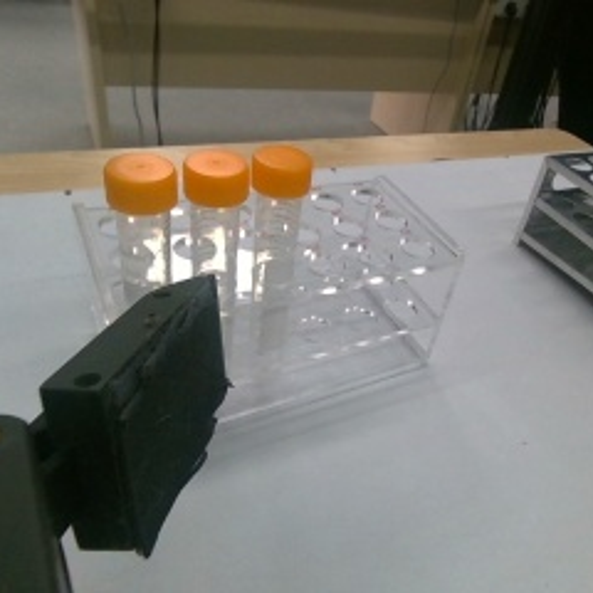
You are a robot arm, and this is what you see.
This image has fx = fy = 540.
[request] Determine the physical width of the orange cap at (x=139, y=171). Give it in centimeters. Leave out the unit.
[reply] 2
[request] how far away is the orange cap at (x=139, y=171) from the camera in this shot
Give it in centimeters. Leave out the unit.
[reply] 16
